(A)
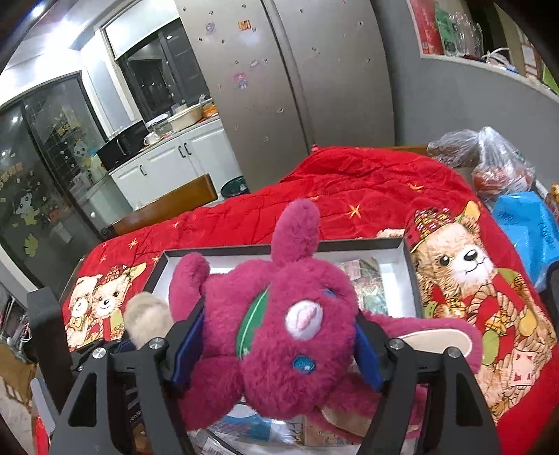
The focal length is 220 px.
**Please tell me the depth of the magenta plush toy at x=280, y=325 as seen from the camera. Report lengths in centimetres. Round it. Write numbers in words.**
Nine centimetres.

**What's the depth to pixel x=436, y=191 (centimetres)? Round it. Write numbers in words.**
Twenty-five centimetres.

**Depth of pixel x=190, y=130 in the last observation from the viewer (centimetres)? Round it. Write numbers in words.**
One hundred thirty-six centimetres.

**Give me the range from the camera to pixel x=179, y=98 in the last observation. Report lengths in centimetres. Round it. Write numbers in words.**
One hundred fifty-five centimetres.

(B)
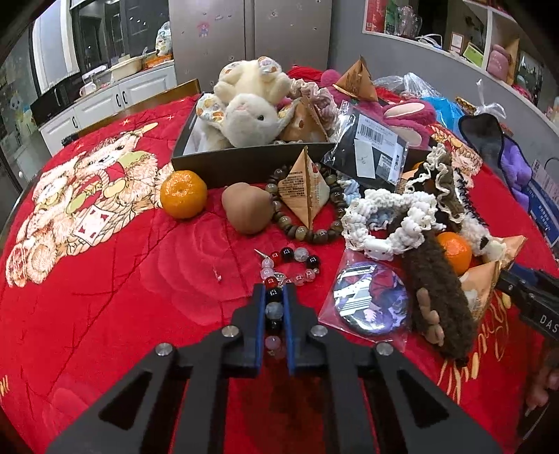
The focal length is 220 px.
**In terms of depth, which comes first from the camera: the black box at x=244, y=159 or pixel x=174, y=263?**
Pixel x=174, y=263.

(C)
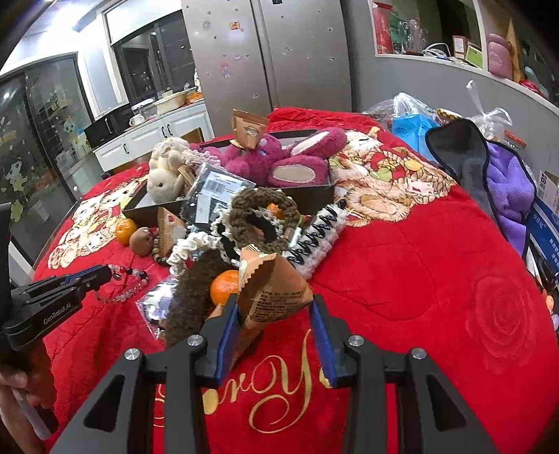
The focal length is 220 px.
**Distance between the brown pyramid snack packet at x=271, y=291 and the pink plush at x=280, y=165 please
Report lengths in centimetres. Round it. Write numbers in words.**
Twenty-one centimetres.

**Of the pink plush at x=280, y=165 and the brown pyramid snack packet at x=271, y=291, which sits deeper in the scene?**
The pink plush.

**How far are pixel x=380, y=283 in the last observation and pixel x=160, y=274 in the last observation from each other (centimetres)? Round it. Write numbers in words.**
Twenty-four centimetres.

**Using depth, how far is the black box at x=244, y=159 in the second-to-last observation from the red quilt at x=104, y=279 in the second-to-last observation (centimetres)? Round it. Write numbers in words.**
Fifteen centimetres.

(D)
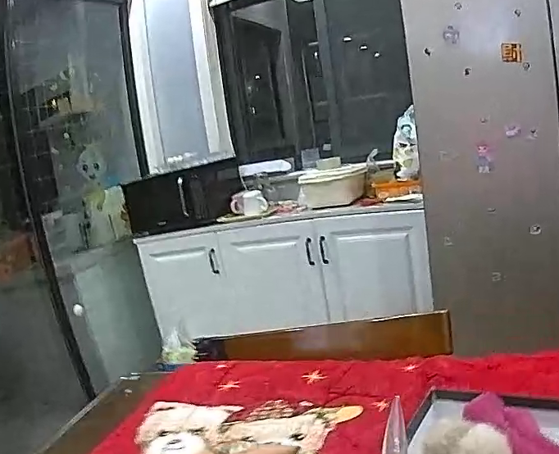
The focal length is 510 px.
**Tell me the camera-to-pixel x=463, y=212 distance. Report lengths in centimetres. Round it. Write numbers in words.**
One hundred thirty-two centimetres.

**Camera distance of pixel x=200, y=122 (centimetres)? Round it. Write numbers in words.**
Two hundred forty-eight centimetres.

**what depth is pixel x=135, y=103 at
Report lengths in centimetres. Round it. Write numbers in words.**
Two hundred fifty-three centimetres.

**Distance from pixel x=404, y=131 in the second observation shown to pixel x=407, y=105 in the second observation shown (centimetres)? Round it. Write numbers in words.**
Six centimetres.

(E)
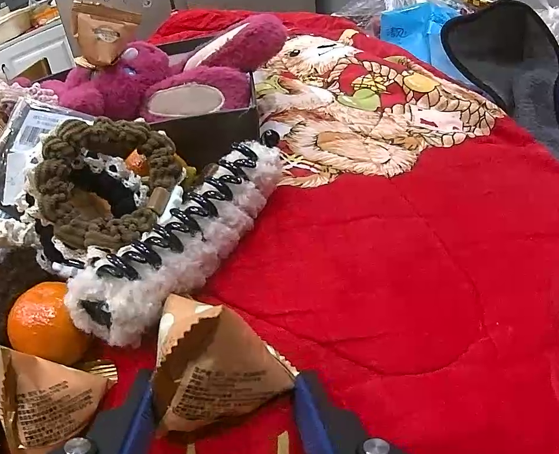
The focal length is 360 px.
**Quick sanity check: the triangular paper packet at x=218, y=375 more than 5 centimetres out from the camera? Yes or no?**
Yes.

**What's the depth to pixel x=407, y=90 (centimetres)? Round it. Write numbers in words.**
Twenty-nine centimetres.

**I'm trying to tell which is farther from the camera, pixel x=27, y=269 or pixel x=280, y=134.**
Pixel x=280, y=134.

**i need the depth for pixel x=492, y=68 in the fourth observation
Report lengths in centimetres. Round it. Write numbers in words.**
One hundred twenty-one centimetres.

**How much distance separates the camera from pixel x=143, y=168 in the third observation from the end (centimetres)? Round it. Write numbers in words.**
Fifty-one centimetres.

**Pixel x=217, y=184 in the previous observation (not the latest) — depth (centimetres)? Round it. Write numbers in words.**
Two hundred twenty-three centimetres.

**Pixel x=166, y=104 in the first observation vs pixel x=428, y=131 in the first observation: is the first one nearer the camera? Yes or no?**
No.

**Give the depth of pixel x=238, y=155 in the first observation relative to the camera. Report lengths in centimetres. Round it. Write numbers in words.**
One hundred ten centimetres.

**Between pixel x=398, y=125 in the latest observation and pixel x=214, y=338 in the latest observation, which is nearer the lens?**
Pixel x=214, y=338 in the latest observation.

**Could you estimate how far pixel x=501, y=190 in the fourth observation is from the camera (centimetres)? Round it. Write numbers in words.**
One hundred twenty-seven centimetres.

